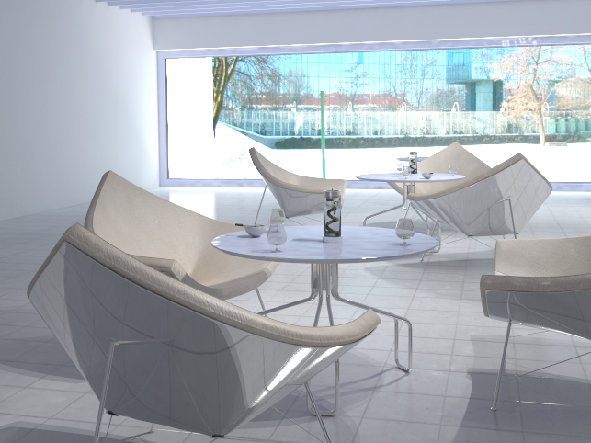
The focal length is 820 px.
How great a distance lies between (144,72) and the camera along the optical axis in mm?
11368

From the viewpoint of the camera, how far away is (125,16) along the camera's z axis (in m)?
10.7

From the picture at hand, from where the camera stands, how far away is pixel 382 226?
7.43 m

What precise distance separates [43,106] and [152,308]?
7545mm

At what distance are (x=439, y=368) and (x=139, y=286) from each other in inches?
71.5

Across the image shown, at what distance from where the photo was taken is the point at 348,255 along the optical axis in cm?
267

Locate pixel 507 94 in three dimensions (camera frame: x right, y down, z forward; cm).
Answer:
(318, -191, 1231)

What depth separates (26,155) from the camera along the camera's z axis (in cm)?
845

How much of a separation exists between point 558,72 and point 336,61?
10.8 ft

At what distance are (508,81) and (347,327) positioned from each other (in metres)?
11.0

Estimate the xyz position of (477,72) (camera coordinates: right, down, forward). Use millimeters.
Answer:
(2746, -2261, 12374)

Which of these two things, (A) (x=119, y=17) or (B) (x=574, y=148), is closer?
(A) (x=119, y=17)

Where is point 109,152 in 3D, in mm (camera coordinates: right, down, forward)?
(-2393, -893, 10370)

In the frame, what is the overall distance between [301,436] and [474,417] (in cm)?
59

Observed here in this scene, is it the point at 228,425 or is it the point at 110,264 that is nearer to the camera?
the point at 110,264

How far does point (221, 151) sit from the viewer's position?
529 inches

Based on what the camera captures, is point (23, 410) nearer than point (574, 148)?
Yes

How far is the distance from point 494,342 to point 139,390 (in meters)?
2.06

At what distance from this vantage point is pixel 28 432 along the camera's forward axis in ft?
8.47

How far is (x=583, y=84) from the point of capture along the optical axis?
12.1 meters

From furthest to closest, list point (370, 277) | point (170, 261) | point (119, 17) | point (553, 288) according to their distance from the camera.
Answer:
point (119, 17) > point (370, 277) > point (170, 261) > point (553, 288)

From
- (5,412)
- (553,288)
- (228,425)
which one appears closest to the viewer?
(228,425)

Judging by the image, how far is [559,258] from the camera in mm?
3336
